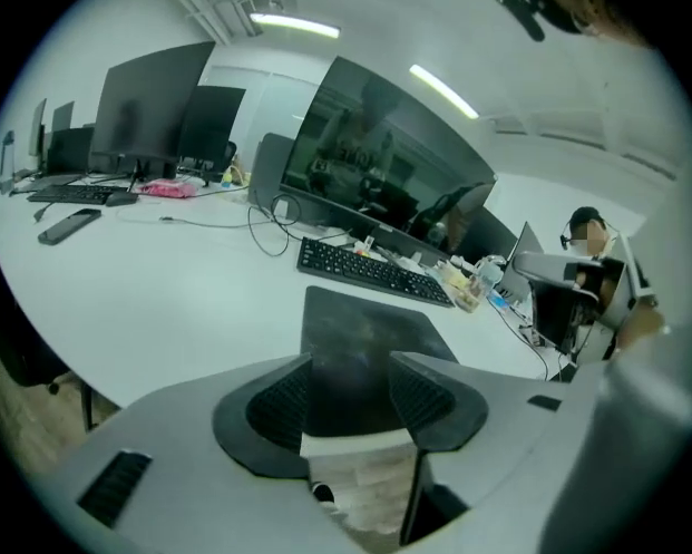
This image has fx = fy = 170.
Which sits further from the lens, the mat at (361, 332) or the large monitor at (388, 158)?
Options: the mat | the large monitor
the large monitor
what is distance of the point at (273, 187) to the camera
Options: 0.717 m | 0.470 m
0.470 m
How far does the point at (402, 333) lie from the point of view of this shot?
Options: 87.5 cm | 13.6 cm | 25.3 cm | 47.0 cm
25.3 cm
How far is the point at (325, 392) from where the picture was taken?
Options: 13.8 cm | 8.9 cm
13.8 cm
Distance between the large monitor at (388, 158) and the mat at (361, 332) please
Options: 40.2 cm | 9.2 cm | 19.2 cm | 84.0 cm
40.2 cm
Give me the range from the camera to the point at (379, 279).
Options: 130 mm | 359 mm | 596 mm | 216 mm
359 mm
